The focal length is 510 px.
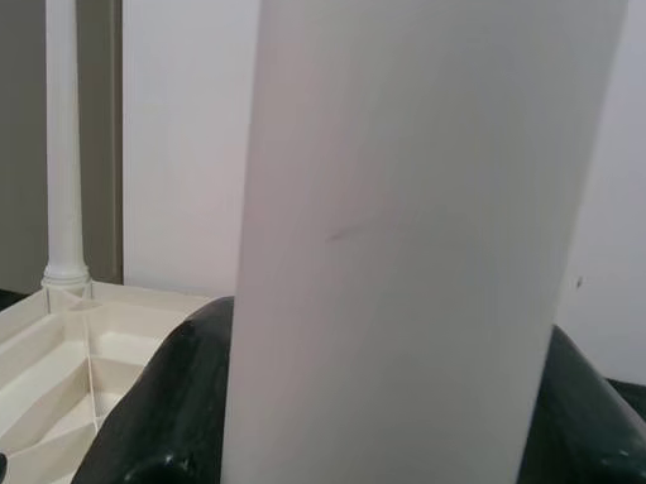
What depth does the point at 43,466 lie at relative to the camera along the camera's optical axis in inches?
12.84

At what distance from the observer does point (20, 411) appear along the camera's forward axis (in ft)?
1.271

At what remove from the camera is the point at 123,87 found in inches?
22.94

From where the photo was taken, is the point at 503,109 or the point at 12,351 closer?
the point at 503,109

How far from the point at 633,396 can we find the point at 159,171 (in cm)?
57.4

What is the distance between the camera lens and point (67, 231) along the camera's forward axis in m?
0.558

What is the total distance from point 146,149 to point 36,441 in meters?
0.343

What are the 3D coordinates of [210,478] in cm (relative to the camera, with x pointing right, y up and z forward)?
(-1.3, -2.7, 5.7)

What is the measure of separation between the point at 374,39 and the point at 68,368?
18.97 inches

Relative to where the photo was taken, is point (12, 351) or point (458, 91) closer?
point (458, 91)

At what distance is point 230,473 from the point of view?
0.059 meters

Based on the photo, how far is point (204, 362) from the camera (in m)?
0.065

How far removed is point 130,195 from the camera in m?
0.603

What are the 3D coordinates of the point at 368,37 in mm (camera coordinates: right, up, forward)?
(5, 22, 56)

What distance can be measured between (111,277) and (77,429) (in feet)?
0.933

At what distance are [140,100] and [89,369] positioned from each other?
30.7 cm

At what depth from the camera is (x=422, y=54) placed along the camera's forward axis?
5.6cm

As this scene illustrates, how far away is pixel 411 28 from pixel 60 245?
0.584 m

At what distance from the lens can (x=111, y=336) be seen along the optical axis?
0.512 m

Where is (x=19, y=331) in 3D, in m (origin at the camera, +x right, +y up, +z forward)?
(-0.301, -0.089, 0.493)
